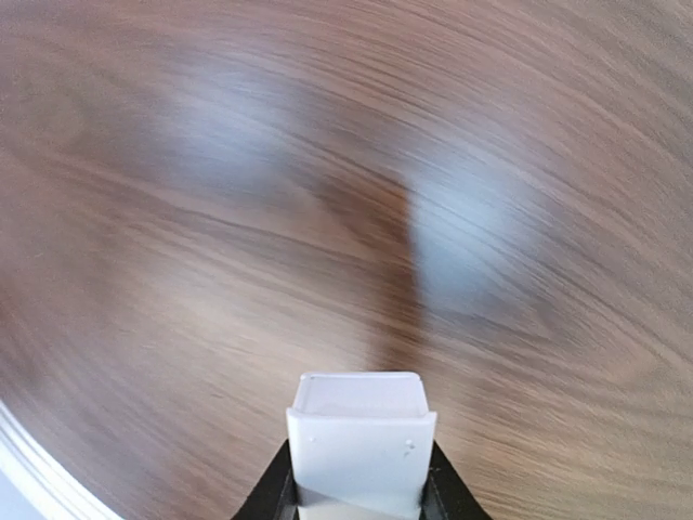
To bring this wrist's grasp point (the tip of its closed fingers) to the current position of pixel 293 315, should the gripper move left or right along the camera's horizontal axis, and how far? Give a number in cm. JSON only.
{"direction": "left", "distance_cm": 2.7}

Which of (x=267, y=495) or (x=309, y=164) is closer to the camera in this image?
(x=267, y=495)

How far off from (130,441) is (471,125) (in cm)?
25.9

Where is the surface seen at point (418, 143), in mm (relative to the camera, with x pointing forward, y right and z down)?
(140, 27, -45)

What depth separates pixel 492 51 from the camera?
0.429 feet

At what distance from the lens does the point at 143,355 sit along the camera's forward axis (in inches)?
6.83

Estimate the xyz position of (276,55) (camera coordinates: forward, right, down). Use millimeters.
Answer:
(146, -34, -91)

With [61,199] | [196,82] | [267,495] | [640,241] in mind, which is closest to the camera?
[267,495]

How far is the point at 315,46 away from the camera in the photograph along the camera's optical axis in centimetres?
14.3

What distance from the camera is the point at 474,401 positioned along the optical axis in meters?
0.15

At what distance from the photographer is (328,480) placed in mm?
71

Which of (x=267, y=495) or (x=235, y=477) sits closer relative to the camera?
(x=267, y=495)

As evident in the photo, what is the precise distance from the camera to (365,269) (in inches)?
5.86

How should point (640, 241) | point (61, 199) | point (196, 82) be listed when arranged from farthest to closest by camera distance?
point (61, 199), point (196, 82), point (640, 241)

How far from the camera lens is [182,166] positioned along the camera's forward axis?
0.519 feet

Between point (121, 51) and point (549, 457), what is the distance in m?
0.32

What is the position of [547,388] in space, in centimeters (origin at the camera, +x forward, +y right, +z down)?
(14.1, 8.7, 5.8)

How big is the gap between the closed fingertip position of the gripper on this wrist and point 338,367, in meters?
0.06

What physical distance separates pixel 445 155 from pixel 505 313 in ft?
0.23

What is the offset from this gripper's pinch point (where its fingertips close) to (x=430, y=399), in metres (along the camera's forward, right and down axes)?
(0.058, 0.033, 0.007)

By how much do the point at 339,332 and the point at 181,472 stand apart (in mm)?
141

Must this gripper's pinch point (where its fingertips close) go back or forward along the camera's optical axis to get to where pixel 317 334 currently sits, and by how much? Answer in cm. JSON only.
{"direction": "forward", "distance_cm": 6.3}

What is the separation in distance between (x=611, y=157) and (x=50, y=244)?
0.31m

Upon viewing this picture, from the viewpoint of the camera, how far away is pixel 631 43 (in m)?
0.12

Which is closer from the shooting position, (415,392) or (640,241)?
(415,392)

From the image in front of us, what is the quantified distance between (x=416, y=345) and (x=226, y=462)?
0.405 feet

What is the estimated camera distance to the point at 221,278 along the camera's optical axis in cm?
16.0
